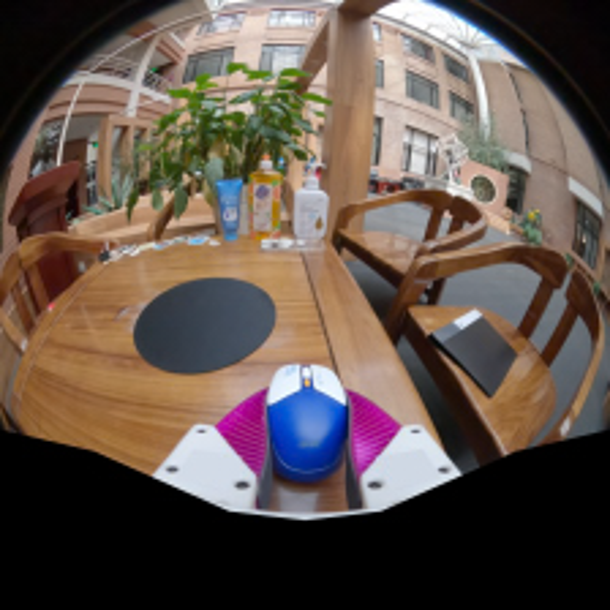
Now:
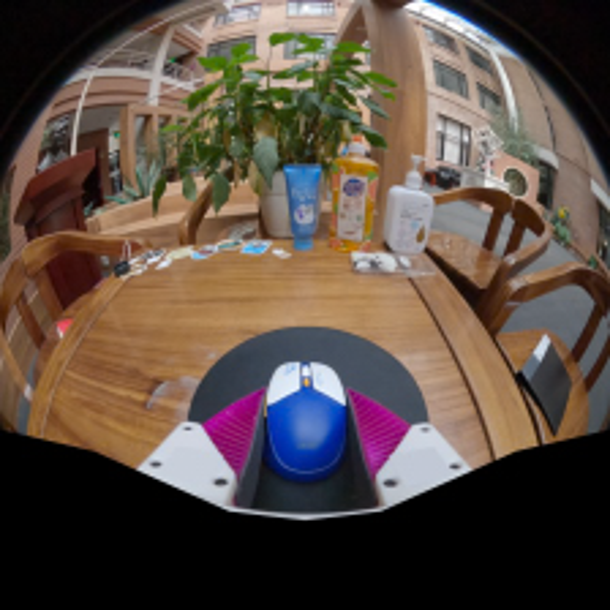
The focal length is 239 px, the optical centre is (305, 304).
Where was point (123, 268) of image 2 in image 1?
[105, 256]
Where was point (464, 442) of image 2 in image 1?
[303, 338]
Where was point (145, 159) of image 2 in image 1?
[120, 171]
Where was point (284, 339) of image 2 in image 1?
[199, 283]
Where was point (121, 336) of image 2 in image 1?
[103, 291]
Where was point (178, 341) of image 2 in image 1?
[138, 289]
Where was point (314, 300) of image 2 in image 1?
[225, 266]
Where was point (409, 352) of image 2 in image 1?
[277, 289]
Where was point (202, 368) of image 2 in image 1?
[150, 299]
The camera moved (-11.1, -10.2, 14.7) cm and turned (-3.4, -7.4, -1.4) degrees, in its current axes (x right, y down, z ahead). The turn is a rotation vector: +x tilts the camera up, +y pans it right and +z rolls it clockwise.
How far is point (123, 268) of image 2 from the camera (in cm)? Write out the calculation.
In image 1: (105, 256)
Lens distortion: too large to triangulate
Depth: about 38.2 cm
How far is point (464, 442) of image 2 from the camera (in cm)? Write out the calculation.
In image 1: (303, 338)
Lens distortion: too large to triangulate
Depth: about 15.1 cm
